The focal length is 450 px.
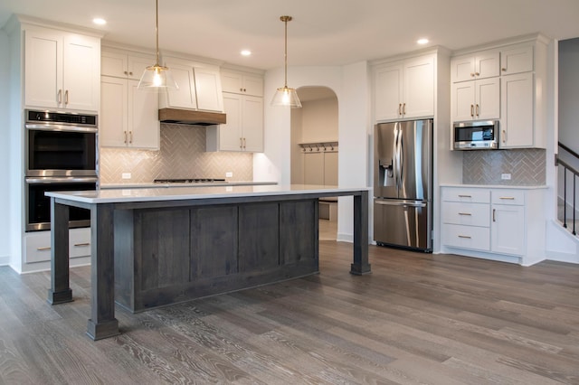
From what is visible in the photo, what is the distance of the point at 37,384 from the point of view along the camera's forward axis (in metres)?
2.17

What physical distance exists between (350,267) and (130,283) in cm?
232

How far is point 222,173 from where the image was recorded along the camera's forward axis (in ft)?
22.3

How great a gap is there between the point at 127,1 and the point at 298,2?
5.09 feet

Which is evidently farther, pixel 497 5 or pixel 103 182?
pixel 103 182

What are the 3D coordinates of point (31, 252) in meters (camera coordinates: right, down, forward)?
(-2.62, 0.61, 4.57)

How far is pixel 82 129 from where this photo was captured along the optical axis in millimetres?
4836

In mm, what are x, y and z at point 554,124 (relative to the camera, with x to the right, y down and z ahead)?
(3102, -801, 5289)

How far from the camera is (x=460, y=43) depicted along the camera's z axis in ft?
17.9

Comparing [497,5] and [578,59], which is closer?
[497,5]

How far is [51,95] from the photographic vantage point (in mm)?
4664

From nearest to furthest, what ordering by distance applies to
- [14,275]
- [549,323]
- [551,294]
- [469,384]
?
[469,384] < [549,323] < [551,294] < [14,275]

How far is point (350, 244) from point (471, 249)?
1563 millimetres

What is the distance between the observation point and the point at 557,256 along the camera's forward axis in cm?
526

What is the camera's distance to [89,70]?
4.91 metres

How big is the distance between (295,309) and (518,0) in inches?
133

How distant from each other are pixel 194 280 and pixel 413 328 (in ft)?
5.58

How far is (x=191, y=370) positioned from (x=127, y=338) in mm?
665

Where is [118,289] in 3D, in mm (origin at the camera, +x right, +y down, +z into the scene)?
(-1314, 746, 3459)

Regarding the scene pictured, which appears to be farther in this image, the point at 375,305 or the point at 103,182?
the point at 103,182

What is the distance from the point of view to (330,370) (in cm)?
230

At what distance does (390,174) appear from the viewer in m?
5.96

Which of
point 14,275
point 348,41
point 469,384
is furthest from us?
point 348,41
